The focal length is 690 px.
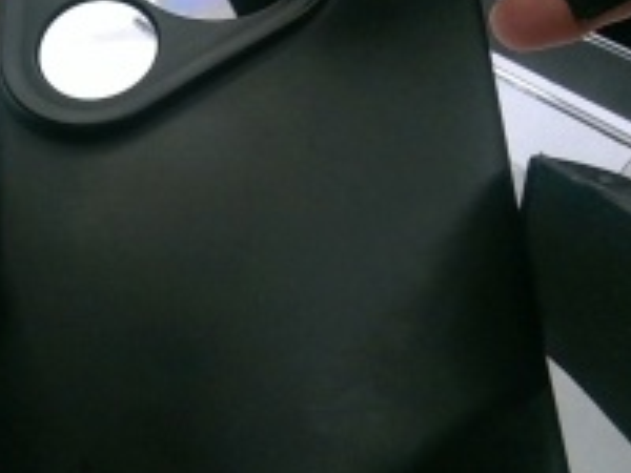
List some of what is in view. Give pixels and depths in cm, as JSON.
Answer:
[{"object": "case", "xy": [250, 250], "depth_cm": 8.5}]

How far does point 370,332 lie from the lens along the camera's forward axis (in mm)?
85

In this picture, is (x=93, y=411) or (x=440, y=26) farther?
(x=440, y=26)

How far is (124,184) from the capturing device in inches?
3.32

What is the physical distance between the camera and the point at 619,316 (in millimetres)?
82

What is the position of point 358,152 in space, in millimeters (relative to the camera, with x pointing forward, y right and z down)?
(91, 5, -11)

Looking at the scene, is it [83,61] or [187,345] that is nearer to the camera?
[187,345]

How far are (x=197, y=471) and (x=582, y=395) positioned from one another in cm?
20.8

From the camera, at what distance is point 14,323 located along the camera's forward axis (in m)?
0.08

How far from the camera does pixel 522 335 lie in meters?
0.09

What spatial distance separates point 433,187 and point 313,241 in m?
0.02

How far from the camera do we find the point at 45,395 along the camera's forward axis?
3.02 inches

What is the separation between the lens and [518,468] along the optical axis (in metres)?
0.09

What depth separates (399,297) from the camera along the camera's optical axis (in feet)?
0.28

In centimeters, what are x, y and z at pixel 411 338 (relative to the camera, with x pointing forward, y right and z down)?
(8.6, 1.1, 1.2)

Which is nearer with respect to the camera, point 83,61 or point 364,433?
point 364,433

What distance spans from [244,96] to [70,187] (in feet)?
0.09

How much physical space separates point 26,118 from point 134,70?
0.844 ft
